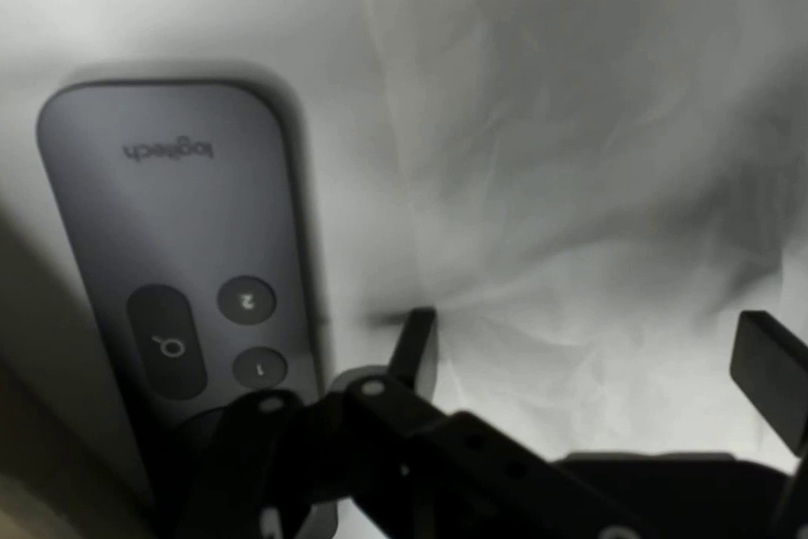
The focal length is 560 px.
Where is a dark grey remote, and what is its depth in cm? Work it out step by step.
Pixel: (183, 218)
Opposite edges: (95, 316), (305, 257)
Span in pixels = sqrt((305 - 95)**2 + (316 - 257)**2) = 218 px
Real span ~ 4.8 cm
Distance from the camera = focal length * real span / span in pixels = 560 * 4.8 / 218 = 12.3 cm
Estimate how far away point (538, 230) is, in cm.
15.2
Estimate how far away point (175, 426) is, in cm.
14.2
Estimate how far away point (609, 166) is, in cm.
14.8
